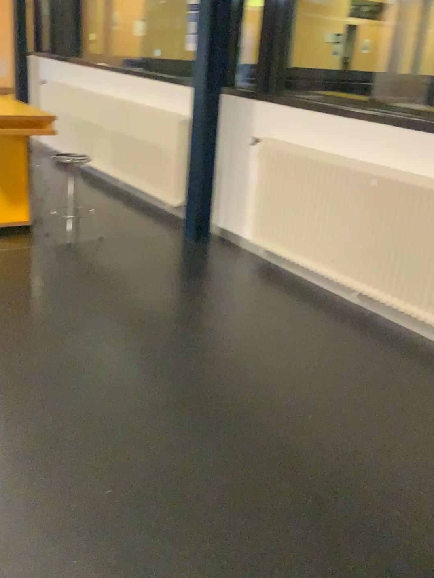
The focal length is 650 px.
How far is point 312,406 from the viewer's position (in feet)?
9.15

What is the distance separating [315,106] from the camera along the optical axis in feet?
13.8

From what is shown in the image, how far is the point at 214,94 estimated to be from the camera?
4.66 metres

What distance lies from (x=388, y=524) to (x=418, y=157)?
2.13 m

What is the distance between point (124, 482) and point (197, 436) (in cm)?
40

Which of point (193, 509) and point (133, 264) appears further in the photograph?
point (133, 264)

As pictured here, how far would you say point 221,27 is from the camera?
181 inches

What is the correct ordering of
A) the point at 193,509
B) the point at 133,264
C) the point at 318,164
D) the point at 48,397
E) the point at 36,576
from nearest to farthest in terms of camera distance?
1. the point at 36,576
2. the point at 193,509
3. the point at 48,397
4. the point at 318,164
5. the point at 133,264

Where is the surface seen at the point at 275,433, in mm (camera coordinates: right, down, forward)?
(235, 579, 2568)

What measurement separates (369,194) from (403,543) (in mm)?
2200

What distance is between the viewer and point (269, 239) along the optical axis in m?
4.61

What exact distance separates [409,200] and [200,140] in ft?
5.87

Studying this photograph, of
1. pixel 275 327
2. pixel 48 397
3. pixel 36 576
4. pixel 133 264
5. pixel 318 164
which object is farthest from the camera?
pixel 133 264

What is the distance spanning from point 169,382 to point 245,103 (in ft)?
8.65

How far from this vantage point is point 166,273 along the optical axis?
4.21 m

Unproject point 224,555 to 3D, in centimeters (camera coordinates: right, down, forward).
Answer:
(2, 80, 193)

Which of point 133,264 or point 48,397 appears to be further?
point 133,264

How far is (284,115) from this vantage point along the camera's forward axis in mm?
4462

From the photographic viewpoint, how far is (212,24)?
14.9 feet

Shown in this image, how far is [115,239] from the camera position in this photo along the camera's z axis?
4776mm

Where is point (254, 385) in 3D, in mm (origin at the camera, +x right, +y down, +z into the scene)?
(170, 437, 2918)

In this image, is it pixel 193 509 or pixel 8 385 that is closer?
pixel 193 509

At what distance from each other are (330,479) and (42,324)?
171cm
